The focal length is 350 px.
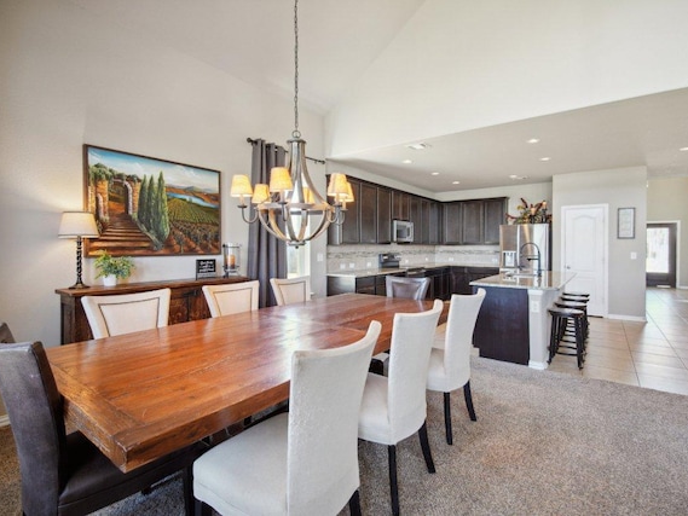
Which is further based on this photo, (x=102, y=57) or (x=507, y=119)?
(x=507, y=119)

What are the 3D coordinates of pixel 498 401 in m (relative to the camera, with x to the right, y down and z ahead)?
(1.25, 1.16, 2.74)

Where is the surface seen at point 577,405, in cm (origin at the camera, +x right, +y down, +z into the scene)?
(183, 116, 264)

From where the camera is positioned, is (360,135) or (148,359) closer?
(148,359)

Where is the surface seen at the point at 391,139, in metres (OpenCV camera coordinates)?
(0.61, -1.52, 4.43)

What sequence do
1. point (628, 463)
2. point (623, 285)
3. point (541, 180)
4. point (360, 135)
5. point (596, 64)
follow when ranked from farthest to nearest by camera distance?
point (541, 180) > point (623, 285) > point (360, 135) > point (596, 64) > point (628, 463)

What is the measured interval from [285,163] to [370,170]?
1838mm

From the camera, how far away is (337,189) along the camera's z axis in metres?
2.58

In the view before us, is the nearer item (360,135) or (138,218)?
(138,218)

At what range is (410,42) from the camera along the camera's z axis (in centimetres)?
426

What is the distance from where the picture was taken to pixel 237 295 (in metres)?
2.82

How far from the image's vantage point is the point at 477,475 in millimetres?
1860

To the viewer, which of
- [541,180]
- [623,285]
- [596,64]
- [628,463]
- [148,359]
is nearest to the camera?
[148,359]

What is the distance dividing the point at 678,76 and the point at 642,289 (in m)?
4.07

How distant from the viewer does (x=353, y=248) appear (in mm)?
5845

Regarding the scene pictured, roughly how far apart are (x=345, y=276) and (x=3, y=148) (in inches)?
140

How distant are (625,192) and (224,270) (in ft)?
20.8

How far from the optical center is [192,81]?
3611 mm

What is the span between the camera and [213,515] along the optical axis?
166cm

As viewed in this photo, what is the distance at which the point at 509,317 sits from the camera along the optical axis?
12.0 ft

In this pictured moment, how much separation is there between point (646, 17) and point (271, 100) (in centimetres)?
379

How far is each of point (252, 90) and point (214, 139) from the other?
2.80 feet

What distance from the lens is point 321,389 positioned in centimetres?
108
